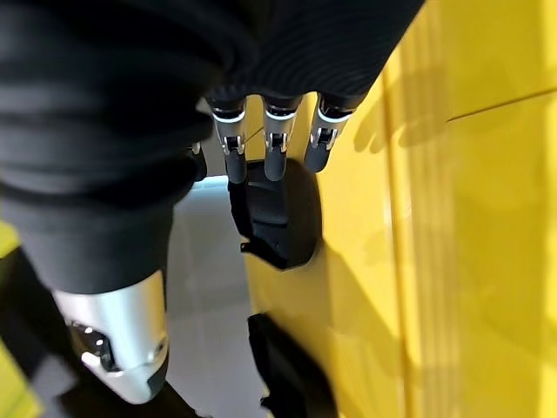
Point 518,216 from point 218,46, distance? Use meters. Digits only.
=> 0.22
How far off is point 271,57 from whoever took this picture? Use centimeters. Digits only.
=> 7
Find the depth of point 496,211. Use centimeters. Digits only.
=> 19
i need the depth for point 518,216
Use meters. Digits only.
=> 0.18
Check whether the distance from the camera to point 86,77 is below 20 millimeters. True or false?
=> false
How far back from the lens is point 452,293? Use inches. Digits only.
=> 9
